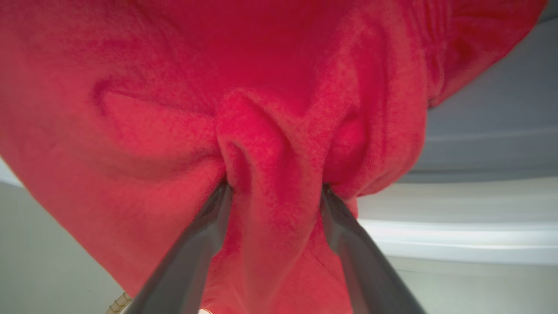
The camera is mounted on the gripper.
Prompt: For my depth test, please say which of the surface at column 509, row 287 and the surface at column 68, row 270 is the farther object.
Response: surface at column 509, row 287

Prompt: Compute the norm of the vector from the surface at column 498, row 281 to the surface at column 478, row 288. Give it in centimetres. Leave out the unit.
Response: 5.8

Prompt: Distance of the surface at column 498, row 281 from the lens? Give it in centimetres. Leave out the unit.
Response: 39.4

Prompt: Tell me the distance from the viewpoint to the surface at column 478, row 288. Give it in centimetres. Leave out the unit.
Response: 38.1

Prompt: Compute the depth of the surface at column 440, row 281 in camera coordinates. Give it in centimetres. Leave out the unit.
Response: 36.9

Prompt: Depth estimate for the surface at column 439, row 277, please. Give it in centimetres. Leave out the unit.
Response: 37.2

